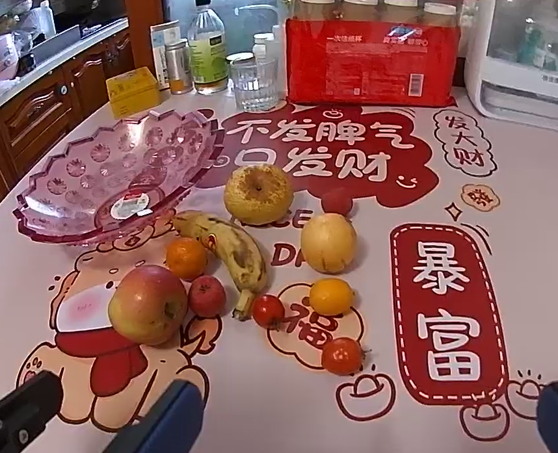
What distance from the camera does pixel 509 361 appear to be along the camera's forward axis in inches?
10.51

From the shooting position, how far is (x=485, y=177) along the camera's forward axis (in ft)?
1.532

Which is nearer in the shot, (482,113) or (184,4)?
(482,113)

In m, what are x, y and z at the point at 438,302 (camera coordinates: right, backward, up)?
(0.139, -0.323, -0.066)

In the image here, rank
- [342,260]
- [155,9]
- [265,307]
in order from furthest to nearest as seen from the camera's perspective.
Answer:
1. [155,9]
2. [342,260]
3. [265,307]

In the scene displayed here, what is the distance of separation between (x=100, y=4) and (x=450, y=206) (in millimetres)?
2166

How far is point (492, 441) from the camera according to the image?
220 mm

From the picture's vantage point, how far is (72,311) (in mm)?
364

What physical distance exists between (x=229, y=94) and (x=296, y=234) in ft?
1.470

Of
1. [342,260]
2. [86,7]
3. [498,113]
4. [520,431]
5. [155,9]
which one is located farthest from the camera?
[86,7]

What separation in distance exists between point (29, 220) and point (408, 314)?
1.374ft

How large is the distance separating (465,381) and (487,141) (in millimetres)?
419

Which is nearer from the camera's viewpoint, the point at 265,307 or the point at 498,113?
the point at 265,307

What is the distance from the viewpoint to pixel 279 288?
357 mm

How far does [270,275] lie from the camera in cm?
37.1

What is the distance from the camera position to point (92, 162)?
520 millimetres

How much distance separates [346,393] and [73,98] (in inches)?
71.86

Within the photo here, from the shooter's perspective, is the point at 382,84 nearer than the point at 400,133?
No

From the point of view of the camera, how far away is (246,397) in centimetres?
27.9

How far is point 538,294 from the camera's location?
313 mm

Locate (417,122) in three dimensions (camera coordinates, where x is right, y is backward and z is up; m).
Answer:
(0.214, -0.596, 0.171)

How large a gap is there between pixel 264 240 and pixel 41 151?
147.5 centimetres

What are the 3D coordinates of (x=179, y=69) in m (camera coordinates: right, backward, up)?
(-0.216, -0.763, 0.322)
